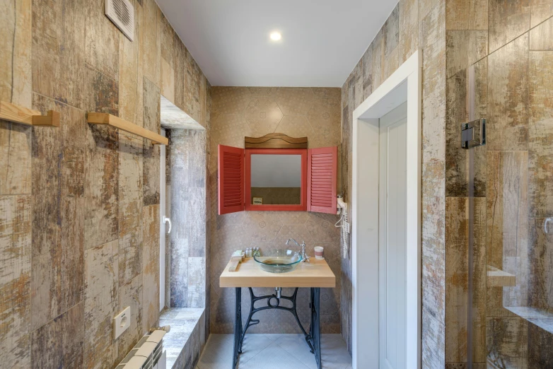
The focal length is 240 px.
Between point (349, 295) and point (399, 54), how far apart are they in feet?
6.28

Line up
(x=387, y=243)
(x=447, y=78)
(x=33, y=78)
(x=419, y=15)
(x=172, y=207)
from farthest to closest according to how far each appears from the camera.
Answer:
(x=172, y=207) > (x=387, y=243) > (x=419, y=15) > (x=447, y=78) > (x=33, y=78)

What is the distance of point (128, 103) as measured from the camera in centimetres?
107

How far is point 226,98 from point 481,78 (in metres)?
2.12

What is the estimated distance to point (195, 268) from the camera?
7.20 feet

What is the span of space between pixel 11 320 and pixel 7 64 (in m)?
0.63

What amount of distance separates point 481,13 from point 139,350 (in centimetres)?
195

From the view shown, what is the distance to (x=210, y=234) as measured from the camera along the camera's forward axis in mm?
2436

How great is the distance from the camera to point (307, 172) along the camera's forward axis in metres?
2.45

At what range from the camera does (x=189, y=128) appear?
2203 mm

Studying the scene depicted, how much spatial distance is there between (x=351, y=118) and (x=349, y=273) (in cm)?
141

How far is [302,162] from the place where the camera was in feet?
8.09

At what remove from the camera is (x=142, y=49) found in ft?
3.88

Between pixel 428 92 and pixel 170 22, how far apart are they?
1510 mm

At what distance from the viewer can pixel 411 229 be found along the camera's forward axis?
3.61ft

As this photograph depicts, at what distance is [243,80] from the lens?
2.32 m

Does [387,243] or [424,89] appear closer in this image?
[424,89]

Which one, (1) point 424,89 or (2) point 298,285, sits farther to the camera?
(2) point 298,285

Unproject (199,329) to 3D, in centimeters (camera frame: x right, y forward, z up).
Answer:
(-67, 208, -127)

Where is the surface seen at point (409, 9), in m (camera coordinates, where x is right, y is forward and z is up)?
(0.65, 1.16, 0.86)

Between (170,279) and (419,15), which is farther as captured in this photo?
(170,279)

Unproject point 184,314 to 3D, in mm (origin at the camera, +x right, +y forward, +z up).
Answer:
(-808, 2092, -1145)

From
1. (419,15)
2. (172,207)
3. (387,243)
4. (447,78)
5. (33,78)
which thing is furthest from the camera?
(172,207)
